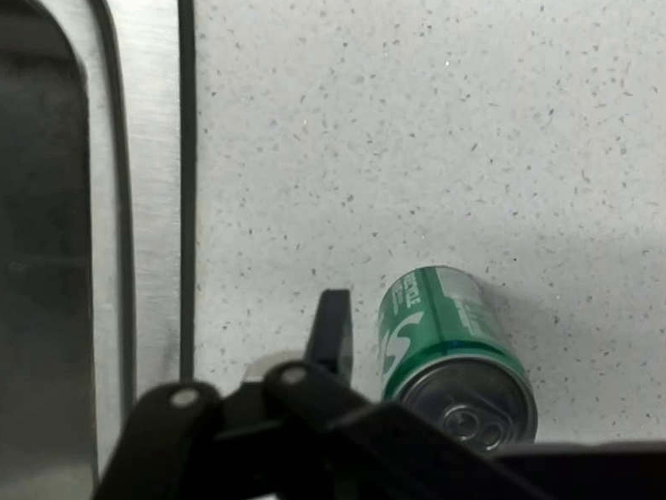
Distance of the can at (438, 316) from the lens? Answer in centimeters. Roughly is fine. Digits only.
24
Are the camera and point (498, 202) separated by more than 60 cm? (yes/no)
No.
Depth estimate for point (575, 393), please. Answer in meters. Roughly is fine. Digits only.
0.33
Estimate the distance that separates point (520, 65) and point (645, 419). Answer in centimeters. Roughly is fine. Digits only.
20
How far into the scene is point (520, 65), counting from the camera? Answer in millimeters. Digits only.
282
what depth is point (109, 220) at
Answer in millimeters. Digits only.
308
